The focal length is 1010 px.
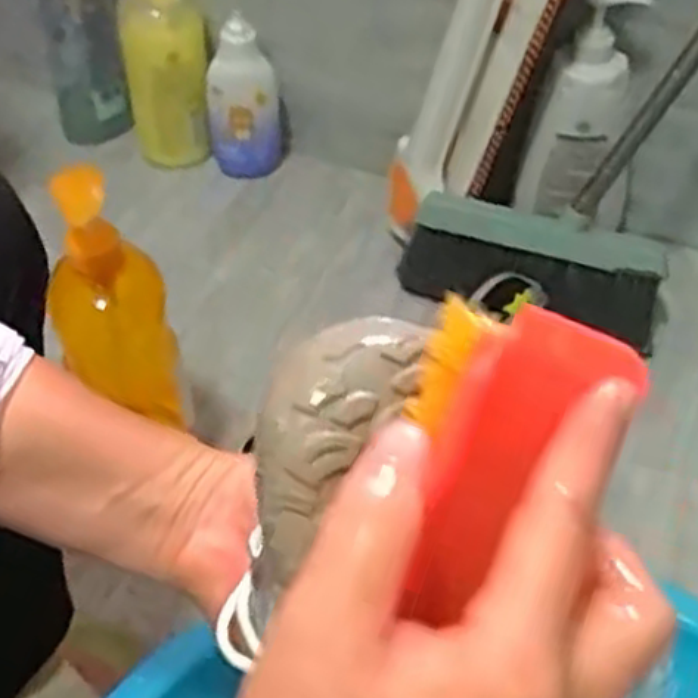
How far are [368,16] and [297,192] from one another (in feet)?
0.666

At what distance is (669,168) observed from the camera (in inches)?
39.73

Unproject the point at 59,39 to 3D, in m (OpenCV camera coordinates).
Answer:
(-0.315, -0.337, 1.117)

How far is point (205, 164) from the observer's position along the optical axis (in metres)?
1.133

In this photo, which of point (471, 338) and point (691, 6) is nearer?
point (471, 338)

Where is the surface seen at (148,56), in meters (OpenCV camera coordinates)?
(-0.206, -0.300, 1.050)

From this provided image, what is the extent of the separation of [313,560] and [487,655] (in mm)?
44

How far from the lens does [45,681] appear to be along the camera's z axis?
2.158 feet

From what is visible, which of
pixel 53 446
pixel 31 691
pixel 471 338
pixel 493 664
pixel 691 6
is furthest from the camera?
pixel 691 6

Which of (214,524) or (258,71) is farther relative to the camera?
(258,71)

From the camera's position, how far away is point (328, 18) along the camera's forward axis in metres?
1.016

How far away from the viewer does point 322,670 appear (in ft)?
0.723

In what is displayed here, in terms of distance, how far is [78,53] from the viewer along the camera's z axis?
3.658ft

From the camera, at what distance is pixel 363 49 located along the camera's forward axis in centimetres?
102.0

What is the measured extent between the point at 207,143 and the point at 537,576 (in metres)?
0.968

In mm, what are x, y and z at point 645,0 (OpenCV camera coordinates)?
(251, -295, 860)

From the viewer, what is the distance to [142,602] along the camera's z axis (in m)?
0.777

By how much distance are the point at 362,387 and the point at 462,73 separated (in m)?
0.749

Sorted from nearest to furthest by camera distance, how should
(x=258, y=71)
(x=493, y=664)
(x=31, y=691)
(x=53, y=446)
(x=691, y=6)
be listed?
(x=493, y=664), (x=53, y=446), (x=31, y=691), (x=691, y=6), (x=258, y=71)

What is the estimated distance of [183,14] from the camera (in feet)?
3.448

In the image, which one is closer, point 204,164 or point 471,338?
point 471,338

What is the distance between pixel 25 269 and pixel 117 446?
0.114 meters

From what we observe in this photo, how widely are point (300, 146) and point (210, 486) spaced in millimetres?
811
